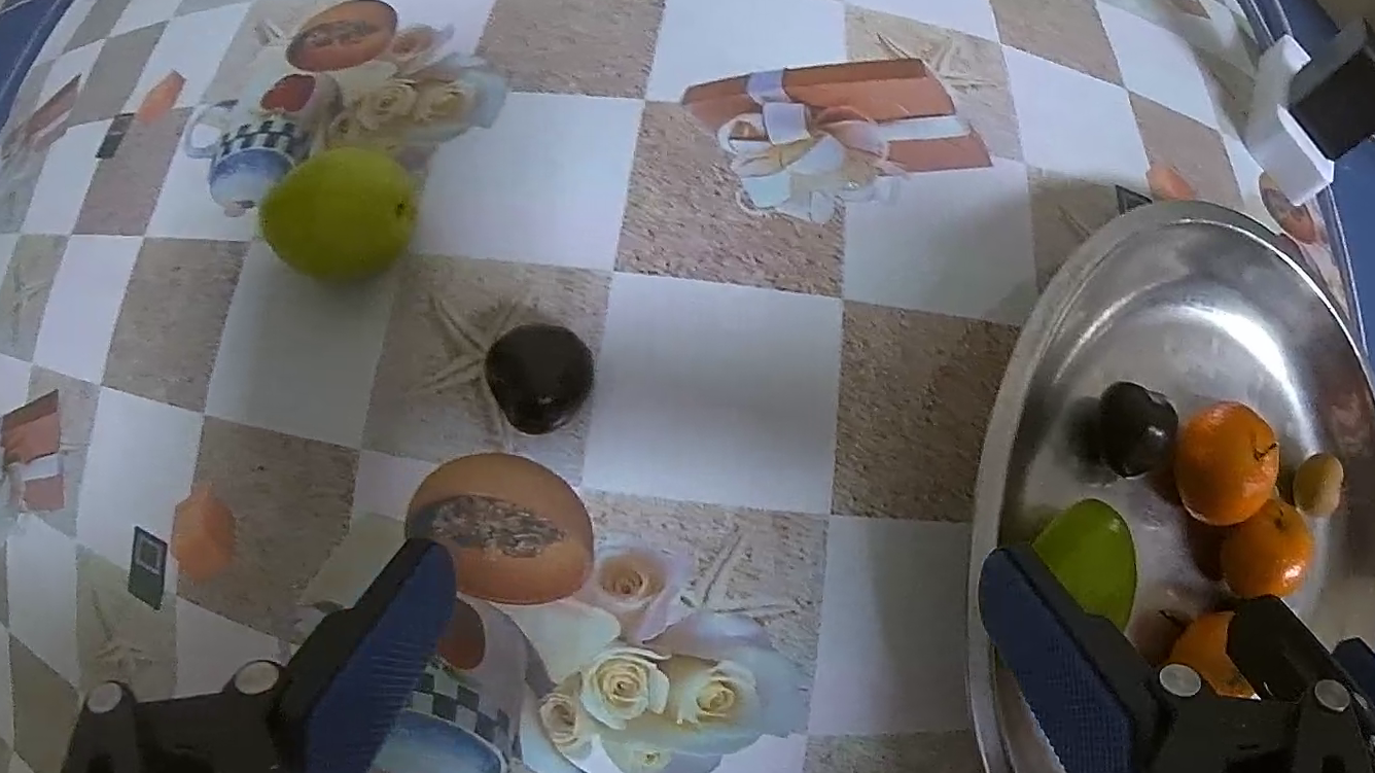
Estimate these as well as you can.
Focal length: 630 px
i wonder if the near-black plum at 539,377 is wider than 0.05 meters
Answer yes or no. no
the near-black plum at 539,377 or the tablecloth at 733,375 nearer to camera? near-black plum
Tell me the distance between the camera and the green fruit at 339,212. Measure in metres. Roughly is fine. 0.14
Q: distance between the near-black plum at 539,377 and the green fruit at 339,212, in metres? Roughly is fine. 0.07
